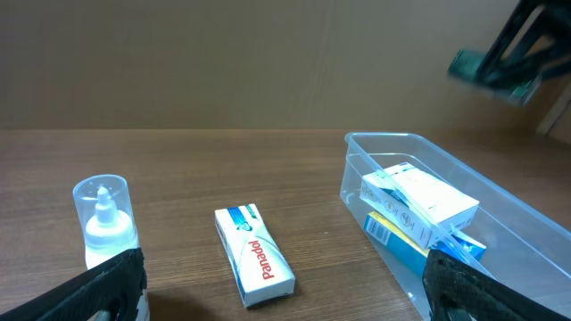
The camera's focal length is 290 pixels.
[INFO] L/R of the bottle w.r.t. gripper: Left
